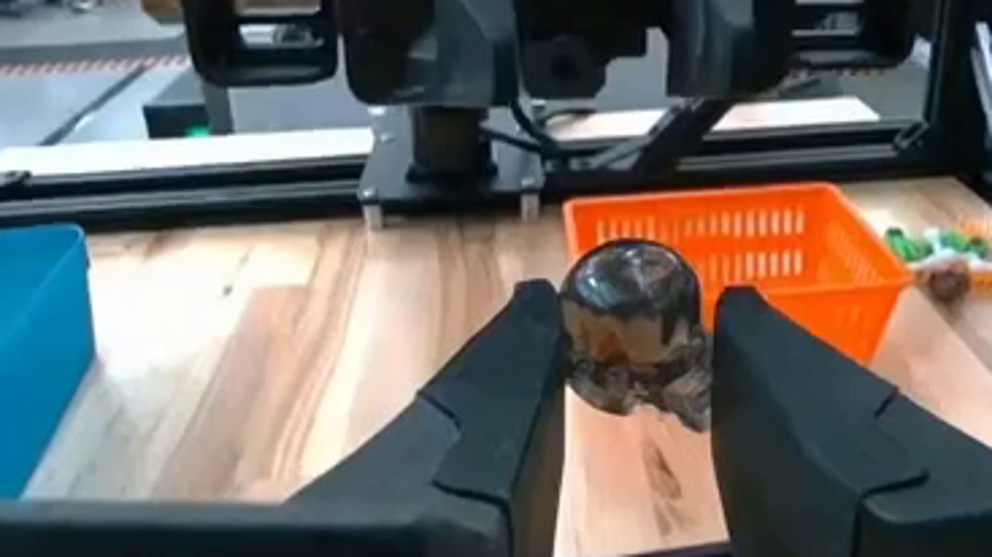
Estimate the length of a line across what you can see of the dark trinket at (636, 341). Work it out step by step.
Physical size ≈ 1.9 cm
Edge pixels: (629, 238), (641, 405)
Size in the image = √((641 − 629)² + (405 − 238)²) = 167 px
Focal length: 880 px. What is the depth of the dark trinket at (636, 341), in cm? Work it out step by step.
Depth = focal length × physical size / size in the image = 880 × 1.9 / 167 = 10.0 cm
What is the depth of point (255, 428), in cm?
40.4
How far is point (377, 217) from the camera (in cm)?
59.2
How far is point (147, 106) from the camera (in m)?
2.001
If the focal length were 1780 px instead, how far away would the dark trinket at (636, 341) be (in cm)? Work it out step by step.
Depth = focal length × physical size / size in the image = 1780 × 1.9 / 167 = 20.3 cm
